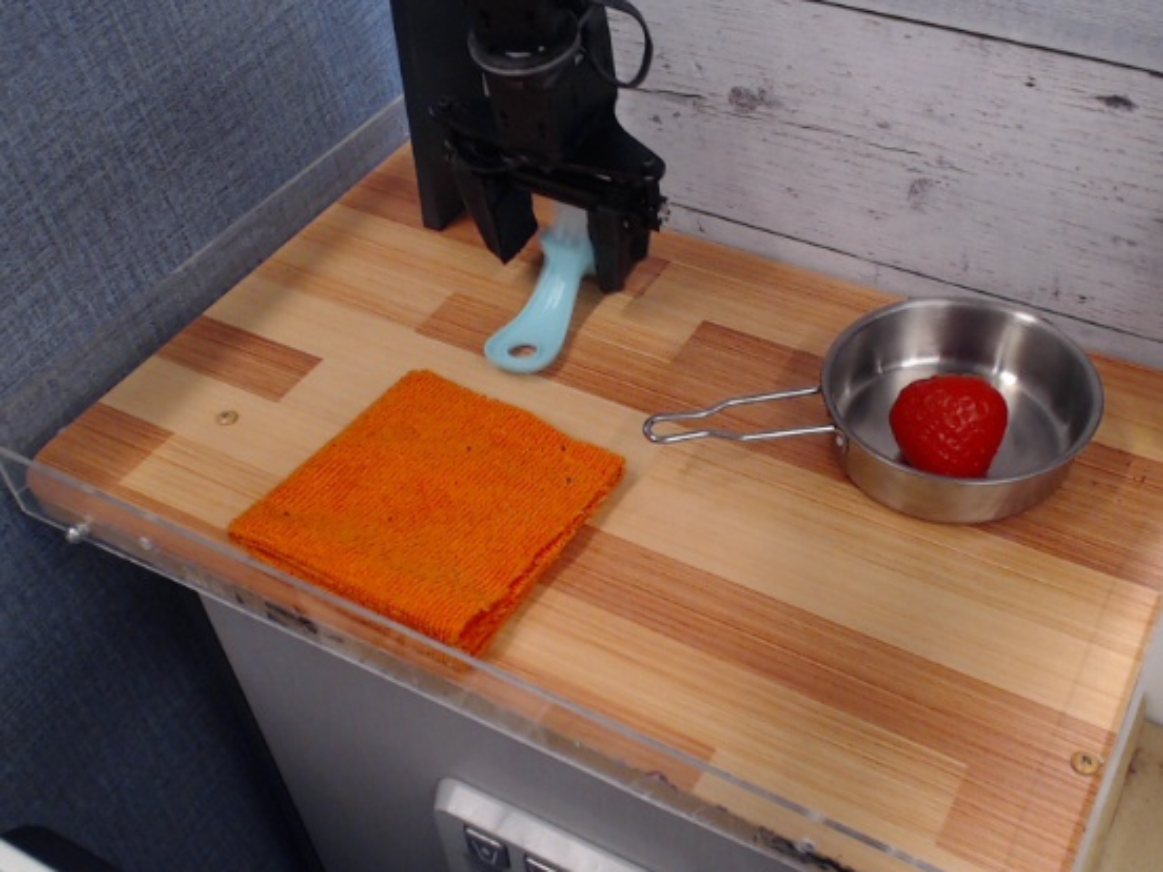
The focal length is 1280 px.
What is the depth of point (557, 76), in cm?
46.3
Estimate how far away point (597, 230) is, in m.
0.505
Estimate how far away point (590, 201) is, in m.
0.508
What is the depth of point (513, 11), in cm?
44.1
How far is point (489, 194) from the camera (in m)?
0.524
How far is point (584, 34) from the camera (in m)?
0.470
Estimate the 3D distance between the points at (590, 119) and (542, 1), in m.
0.068
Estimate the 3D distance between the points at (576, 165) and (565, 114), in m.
0.020
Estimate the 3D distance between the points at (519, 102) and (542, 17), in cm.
4.0
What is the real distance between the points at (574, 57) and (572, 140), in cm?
3.8
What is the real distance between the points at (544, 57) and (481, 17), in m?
0.025
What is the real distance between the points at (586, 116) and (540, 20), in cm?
5.7
